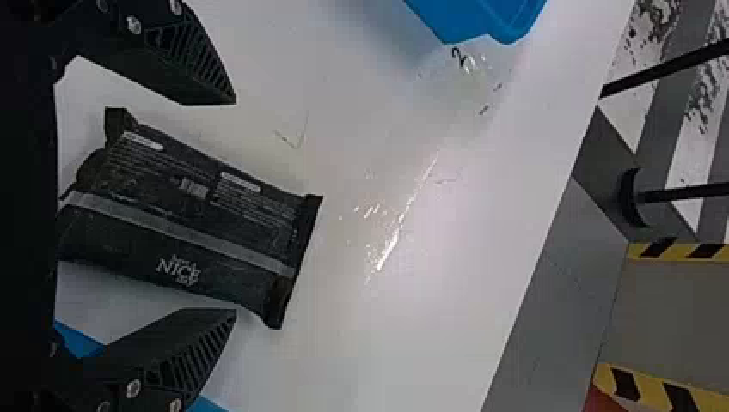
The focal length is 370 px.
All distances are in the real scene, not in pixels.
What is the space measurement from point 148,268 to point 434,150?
0.756ft

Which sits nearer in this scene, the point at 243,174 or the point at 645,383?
the point at 243,174

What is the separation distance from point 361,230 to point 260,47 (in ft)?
0.494

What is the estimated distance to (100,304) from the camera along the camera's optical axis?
0.197 meters

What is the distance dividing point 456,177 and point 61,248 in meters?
0.279

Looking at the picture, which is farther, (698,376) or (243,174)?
(698,376)

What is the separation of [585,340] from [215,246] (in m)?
1.776

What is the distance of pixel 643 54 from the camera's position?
2074mm

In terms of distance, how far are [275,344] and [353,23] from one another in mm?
250

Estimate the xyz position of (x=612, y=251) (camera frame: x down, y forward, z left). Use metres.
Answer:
(0.223, 1.745, -1.142)

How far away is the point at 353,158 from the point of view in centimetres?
28.8

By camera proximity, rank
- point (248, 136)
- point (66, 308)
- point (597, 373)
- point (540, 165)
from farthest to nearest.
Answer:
point (597, 373)
point (540, 165)
point (248, 136)
point (66, 308)

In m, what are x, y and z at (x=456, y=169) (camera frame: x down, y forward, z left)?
(-0.032, 0.335, -0.077)

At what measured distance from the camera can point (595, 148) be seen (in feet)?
5.862

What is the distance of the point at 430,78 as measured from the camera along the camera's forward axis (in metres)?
0.332

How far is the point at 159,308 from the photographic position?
8.30 inches

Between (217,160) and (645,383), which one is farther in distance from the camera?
(645,383)

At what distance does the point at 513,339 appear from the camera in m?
1.371

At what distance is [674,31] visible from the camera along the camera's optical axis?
2.305m

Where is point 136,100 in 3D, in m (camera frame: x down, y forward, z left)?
(-0.062, 0.221, 0.139)

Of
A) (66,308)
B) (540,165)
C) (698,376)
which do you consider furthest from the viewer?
(698,376)

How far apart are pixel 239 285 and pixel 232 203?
1.87 inches

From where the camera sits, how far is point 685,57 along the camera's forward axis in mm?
1262
